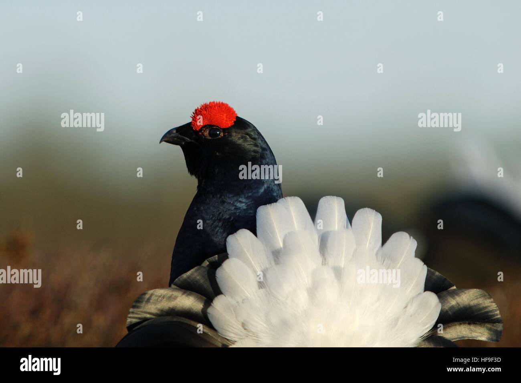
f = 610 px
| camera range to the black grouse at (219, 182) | 0.45 meters |
